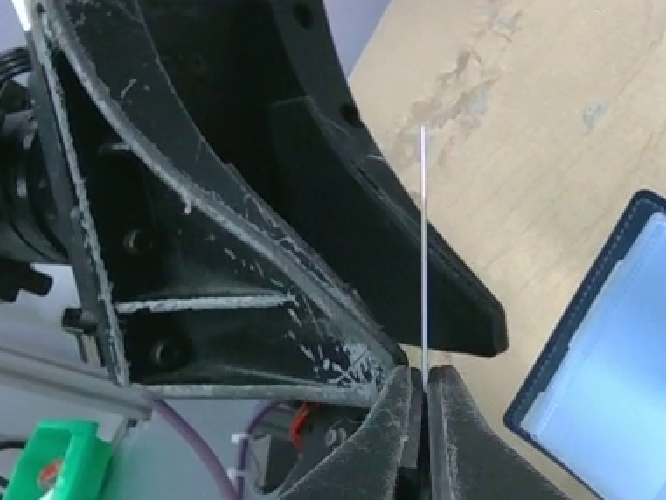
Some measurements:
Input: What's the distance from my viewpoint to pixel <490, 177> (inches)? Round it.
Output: approx. 17 inches
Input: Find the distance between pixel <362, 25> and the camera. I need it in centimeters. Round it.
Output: approx. 70 centimeters
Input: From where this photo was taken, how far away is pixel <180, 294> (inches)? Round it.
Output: approx. 8 inches
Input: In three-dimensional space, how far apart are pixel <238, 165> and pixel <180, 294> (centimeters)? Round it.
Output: approx. 4 centimeters
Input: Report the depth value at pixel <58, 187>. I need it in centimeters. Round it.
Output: approx. 20 centimeters
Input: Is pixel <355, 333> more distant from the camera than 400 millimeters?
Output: no
